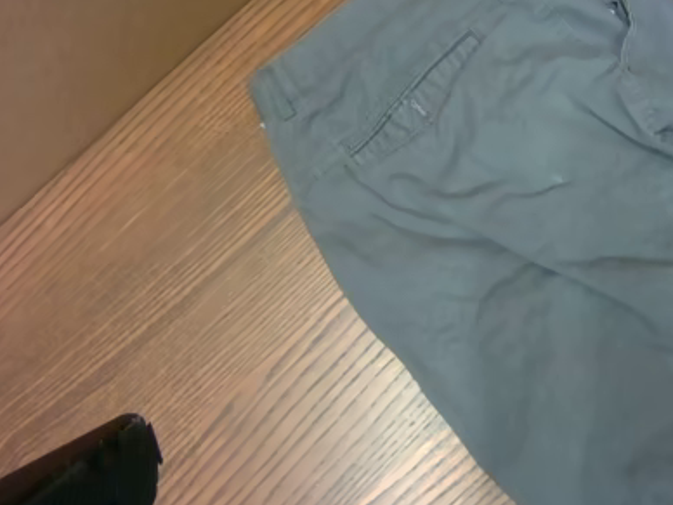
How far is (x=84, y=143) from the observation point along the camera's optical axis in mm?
518

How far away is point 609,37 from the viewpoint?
37.7 cm

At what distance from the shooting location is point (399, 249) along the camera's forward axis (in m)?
0.41

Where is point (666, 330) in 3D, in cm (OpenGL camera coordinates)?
(22.0, -5.3, -34.9)

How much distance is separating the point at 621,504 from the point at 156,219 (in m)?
0.41

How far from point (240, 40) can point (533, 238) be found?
1.006ft

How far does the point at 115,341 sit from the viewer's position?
1.577 feet

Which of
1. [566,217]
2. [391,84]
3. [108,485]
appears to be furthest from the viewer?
[391,84]

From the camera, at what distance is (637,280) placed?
35.9 cm

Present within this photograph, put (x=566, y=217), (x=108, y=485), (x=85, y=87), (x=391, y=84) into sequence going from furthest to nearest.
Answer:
(x=85, y=87) > (x=391, y=84) > (x=566, y=217) > (x=108, y=485)

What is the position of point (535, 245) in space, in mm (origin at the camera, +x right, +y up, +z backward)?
(141, 5, -383)

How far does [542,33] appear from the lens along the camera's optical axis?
0.39 metres

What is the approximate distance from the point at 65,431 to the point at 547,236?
40.2cm

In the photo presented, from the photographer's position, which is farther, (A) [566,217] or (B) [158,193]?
(B) [158,193]

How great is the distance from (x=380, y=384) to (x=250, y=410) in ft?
0.33

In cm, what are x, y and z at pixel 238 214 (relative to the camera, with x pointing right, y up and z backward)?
(-7.7, 3.1, -47.2)

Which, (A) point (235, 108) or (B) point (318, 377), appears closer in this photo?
(B) point (318, 377)

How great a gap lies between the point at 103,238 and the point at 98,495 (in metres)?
0.45

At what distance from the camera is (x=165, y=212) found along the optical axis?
49.0cm

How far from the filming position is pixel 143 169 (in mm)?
504

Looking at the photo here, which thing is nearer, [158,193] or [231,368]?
[231,368]

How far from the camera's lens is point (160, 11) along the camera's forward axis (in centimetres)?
46.5

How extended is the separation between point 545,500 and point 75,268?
411 mm
